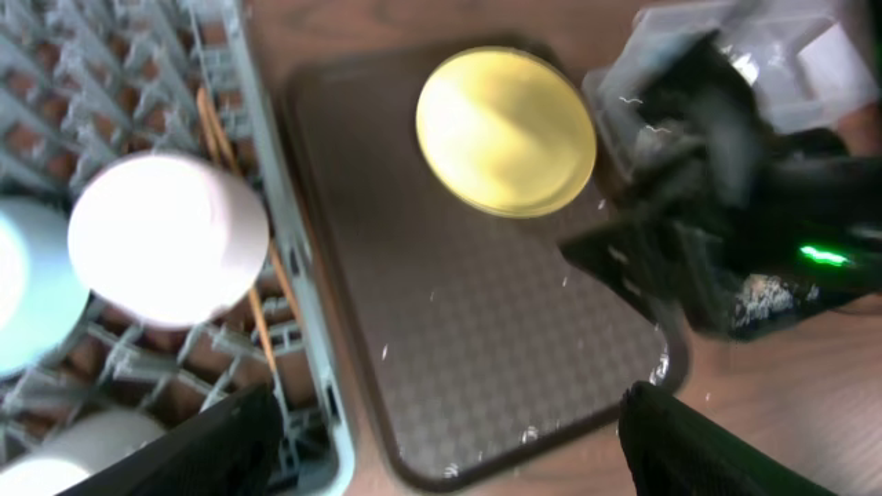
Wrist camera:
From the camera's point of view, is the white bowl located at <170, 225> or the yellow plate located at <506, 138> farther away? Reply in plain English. The yellow plate, it's more distant.
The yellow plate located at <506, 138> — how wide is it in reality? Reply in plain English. It measures about 188mm.
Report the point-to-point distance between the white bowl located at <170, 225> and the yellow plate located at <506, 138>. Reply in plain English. approx 313mm
